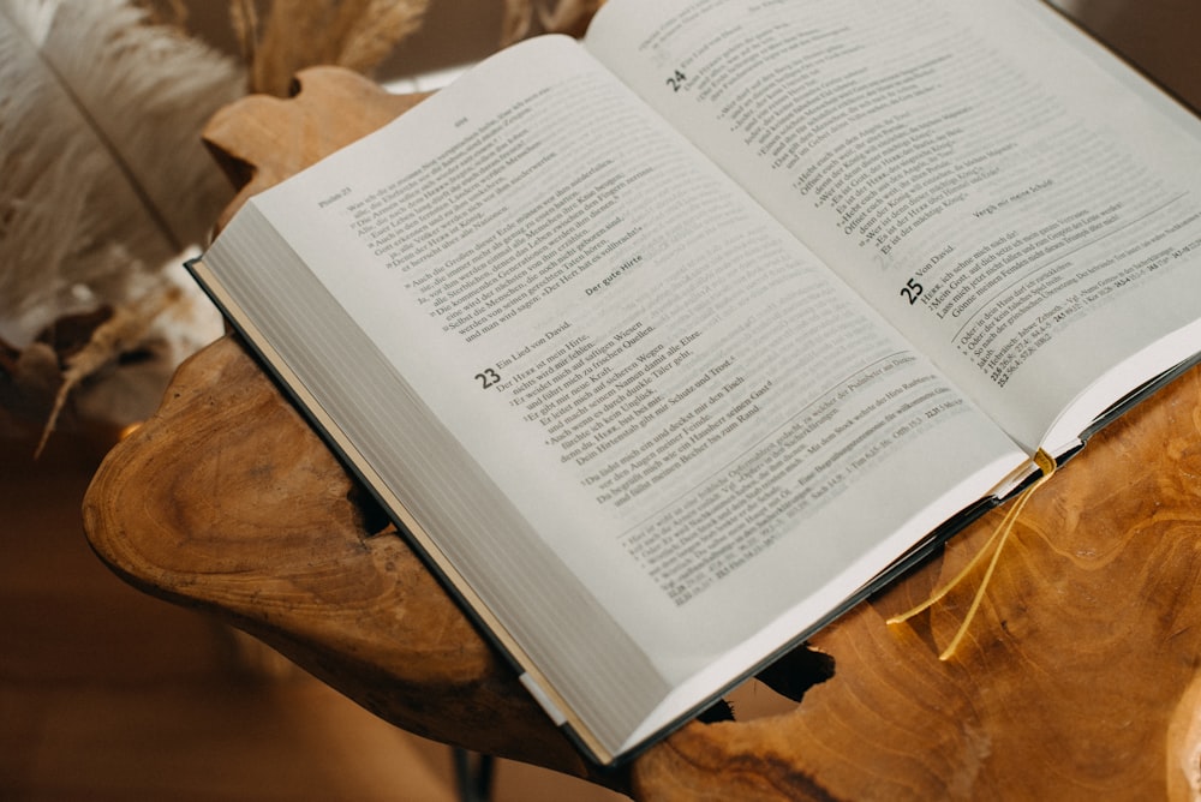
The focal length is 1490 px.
**What depth would a depth sensor at the camera report for the yellow ribbon bookmark at pixel [996, 555]?
A. 9.4 inches
B. 36.1 inches
C. 14.7 inches
D. 23.1 inches**
C.

**Set the gripper width for the book page at pixel [619, 373]: how wide is it?
A. 2.4 inches
B. 16.7 inches
C. 8.8 inches
D. 4.6 inches**
D.

**Checking: how far is the dried leaf at pixel [109, 346] from my camera right now?
A. 35.2 inches
B. 22.0 inches**
B.

**Please determine how far apart the yellow ribbon bookmark at pixel [996, 555] and the book page at pixel [619, 373] are.
A. 2.9 inches
B. 5.9 inches
C. 4.1 inches**
C.

